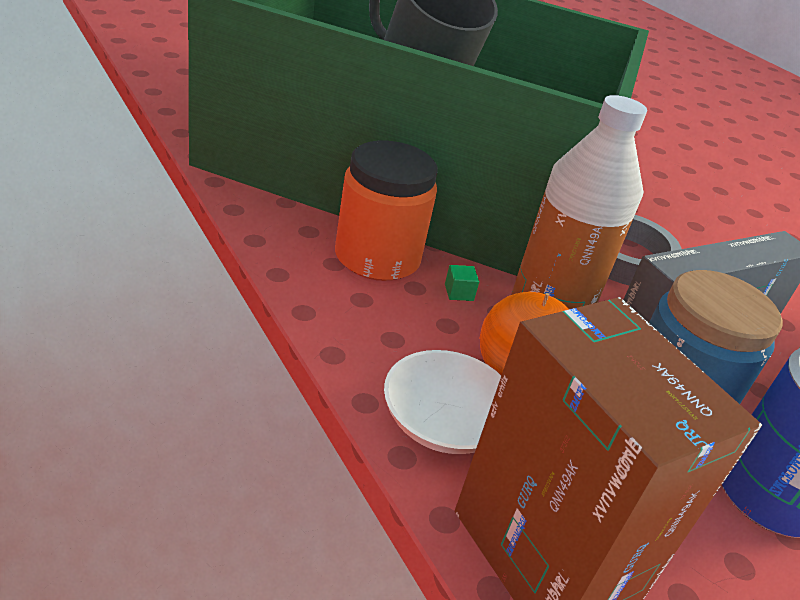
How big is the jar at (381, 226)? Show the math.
Actual span ≈ 11.6 cm
Edge pixels: (371, 278), (399, 142)
Span in the image = √((399 - 371)² + (278 - 142)²) = 139 px
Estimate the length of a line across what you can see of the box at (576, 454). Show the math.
Actual span ≈ 11.8 cm
Edge pixels: (493, 398), (688, 531)
Span in the image = √((688 - 493)² + (531 - 398)²) = 236 px
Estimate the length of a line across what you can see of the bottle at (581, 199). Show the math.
Actual span ≈ 6.6 cm
Edge pixels: (546, 188), (633, 217)
Span in the image = √((633 - 546)² + (217 - 188)²) = 92 px
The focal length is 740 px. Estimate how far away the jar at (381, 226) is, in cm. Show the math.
Depth = focal length × actual span / span in the image = 740 × 11.6 / 139 = 61.8 cm
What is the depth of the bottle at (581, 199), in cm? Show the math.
Depth = focal length × actual span / span in the image = 740 × 6.6 / 92 = 53.1 cm
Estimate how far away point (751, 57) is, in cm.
138.5
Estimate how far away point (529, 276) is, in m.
0.586
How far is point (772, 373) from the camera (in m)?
0.626
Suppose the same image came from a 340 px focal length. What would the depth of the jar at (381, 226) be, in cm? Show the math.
Depth = focal length × actual span / span in the image = 340 × 11.6 / 139 = 28.4 cm
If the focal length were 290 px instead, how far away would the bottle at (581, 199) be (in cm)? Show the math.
Depth = focal length × actual span / span in the image = 290 × 6.6 / 92 = 20.8 cm
